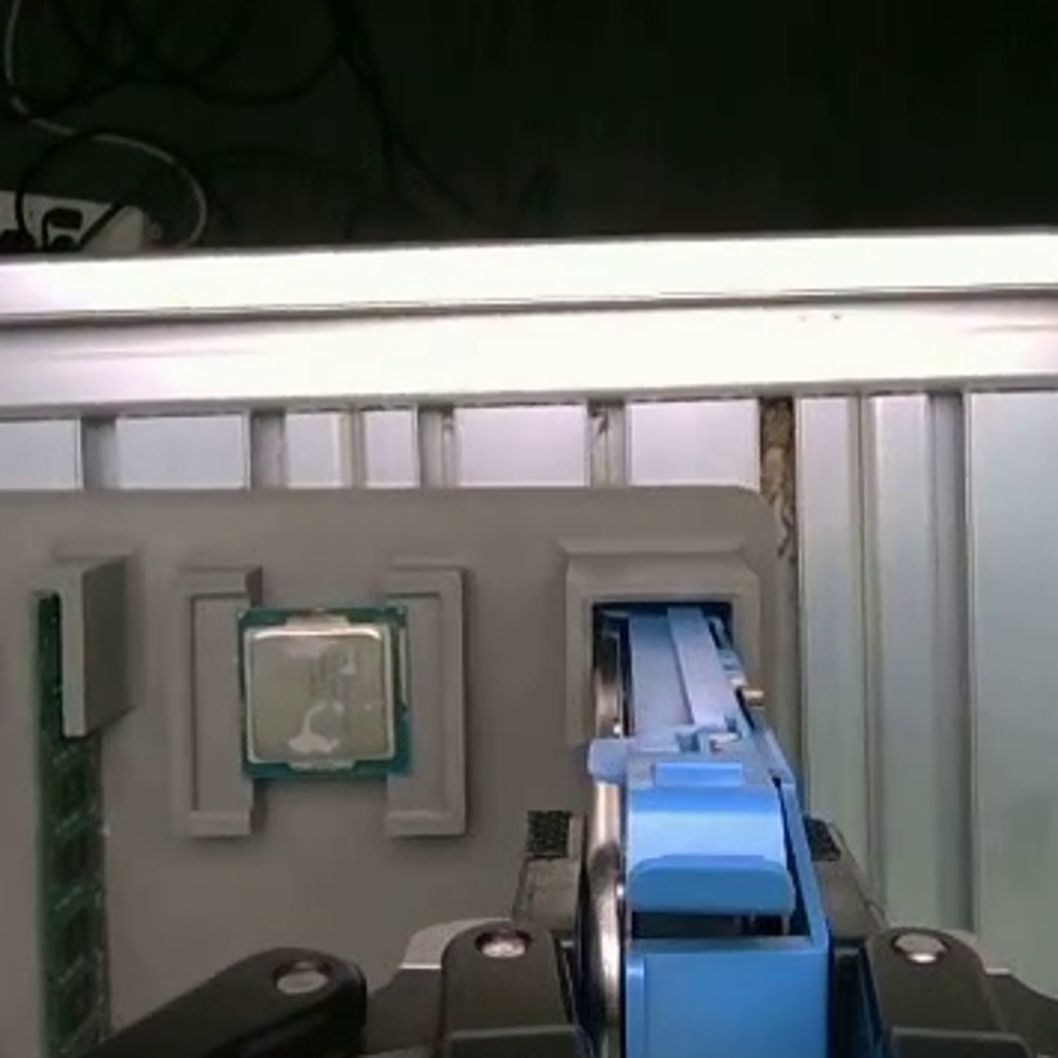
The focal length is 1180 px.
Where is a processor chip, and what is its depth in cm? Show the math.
Location: (326, 686)
Edge pixels: (242, 692), (403, 692)
Apparent size = 403 − 242 = 161 px
Actual size ≈ 3.6 cm
Distance = focal length × actual size ÷ apparent size = 1180 × 3.6 ÷ 161 = 26.4 cm
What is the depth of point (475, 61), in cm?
110.0
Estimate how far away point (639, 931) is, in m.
0.126
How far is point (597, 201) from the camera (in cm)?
110.3
